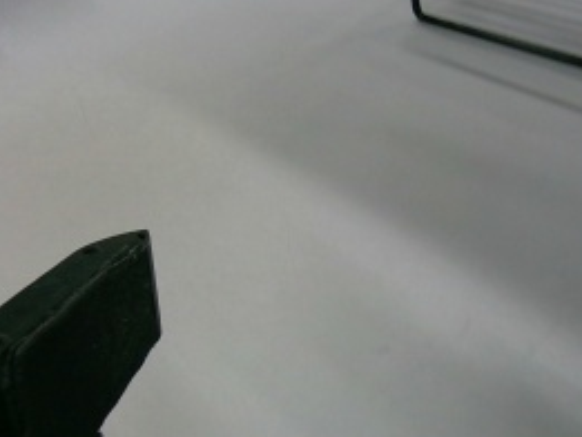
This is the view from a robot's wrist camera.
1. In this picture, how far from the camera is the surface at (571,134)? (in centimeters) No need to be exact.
about 17 centimetres
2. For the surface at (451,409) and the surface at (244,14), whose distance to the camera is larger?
the surface at (244,14)
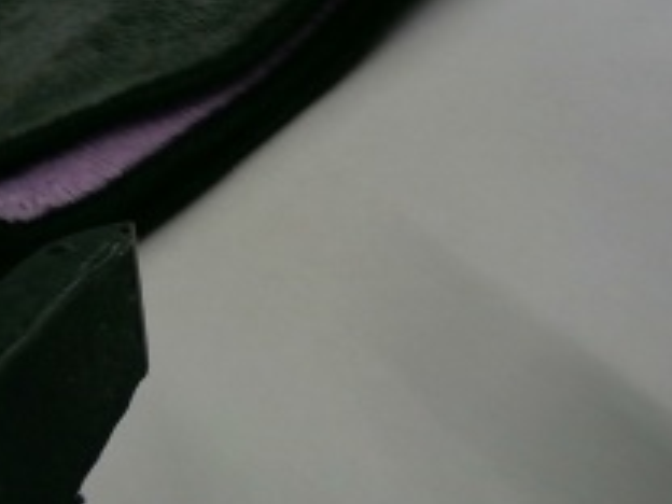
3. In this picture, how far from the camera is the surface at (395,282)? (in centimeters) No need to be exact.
about 17 centimetres
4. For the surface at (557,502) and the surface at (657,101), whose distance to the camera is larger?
the surface at (657,101)
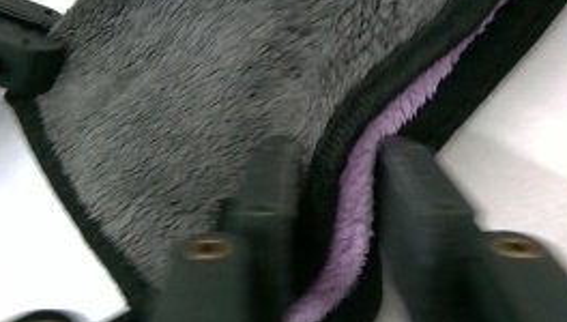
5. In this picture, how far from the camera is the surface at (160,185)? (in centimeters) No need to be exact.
about 13 centimetres
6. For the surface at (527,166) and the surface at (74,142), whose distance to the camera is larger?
the surface at (74,142)
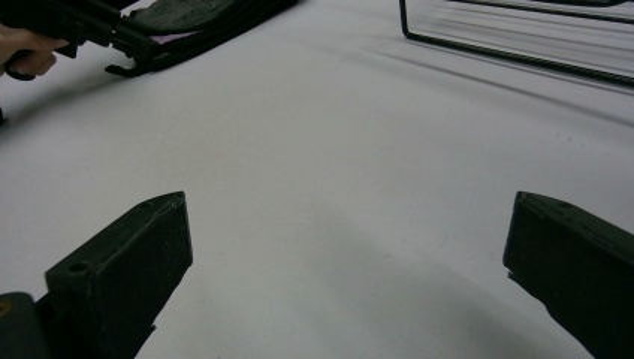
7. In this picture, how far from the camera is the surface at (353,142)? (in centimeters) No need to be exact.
about 19 centimetres
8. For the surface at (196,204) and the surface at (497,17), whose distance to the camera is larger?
the surface at (497,17)
